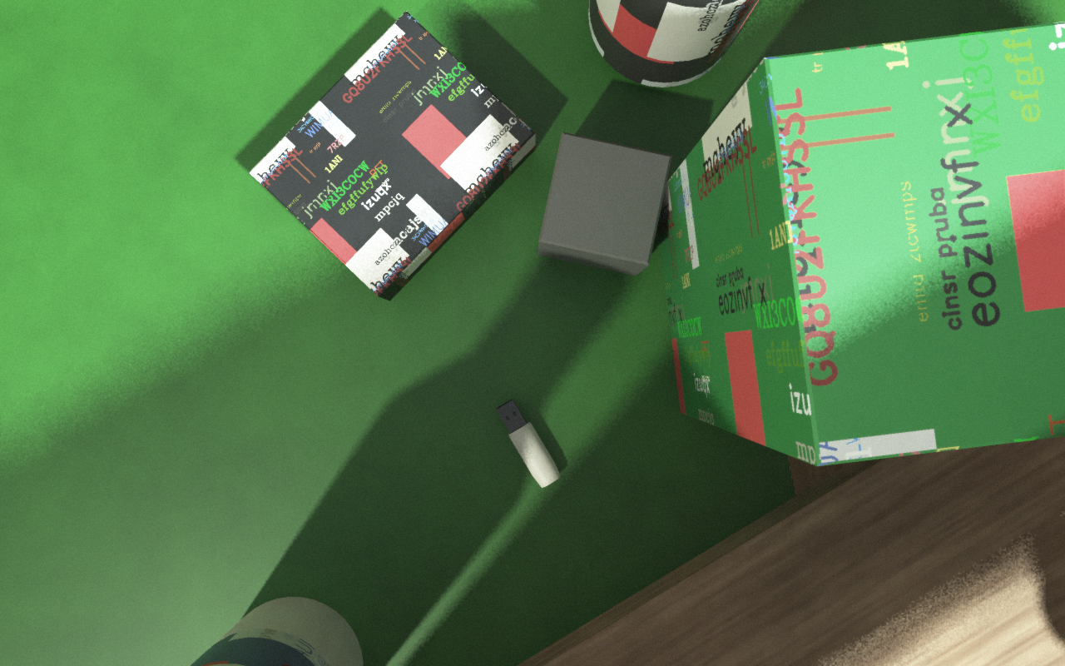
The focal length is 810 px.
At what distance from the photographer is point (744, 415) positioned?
9.36 inches

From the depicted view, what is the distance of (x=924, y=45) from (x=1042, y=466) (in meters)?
0.223

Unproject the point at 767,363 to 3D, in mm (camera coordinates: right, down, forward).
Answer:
(61, 8, 208)

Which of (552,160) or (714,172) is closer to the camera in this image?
(714,172)

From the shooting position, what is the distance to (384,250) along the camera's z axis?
0.320 m

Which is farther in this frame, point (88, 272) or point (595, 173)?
point (88, 272)

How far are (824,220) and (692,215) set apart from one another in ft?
0.317

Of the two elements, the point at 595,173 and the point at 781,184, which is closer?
the point at 781,184

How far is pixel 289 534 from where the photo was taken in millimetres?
345

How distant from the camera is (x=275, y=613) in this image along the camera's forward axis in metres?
0.321

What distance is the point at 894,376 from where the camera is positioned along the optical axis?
0.179 metres

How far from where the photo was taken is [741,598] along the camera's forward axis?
0.326m

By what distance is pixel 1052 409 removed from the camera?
17.9 centimetres

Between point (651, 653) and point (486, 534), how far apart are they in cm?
8.3

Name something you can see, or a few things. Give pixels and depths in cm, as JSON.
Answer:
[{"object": "box", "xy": [877, 250], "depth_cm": 18.0}, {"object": "plug", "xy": [528, 444], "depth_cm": 33.6}]

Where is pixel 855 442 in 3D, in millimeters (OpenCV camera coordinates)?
(72, 24, 179)

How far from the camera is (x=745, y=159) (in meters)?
0.205

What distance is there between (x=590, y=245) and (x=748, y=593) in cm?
15.5
